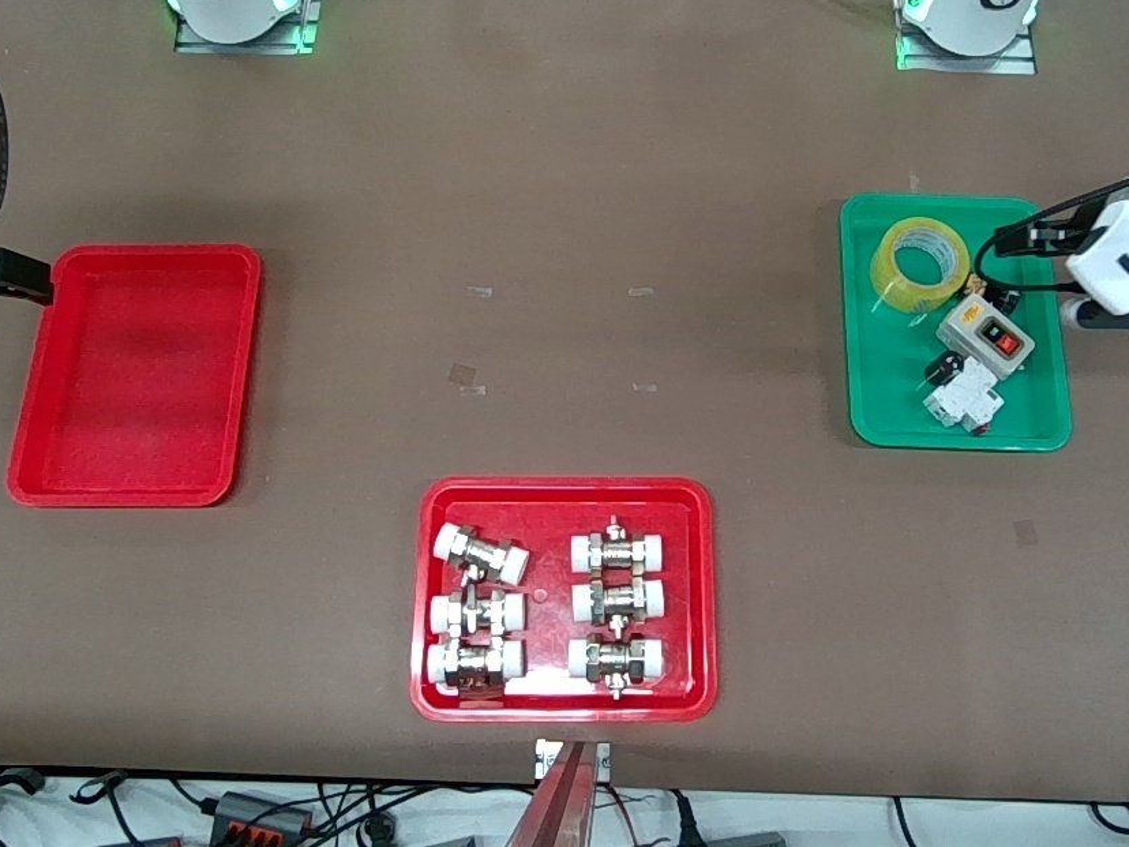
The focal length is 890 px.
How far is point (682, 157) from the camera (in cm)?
121.0
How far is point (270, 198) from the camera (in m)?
1.19
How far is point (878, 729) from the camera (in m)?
0.98
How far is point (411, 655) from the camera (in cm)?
97.3
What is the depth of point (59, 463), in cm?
107.1
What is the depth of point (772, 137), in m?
1.22
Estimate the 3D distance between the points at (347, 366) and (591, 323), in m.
0.31
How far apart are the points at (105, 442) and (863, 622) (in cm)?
92.6
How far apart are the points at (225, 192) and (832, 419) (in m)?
0.85
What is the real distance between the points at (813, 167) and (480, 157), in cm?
45.3
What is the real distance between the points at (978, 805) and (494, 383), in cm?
71.5
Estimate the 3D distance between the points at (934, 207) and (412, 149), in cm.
70.0
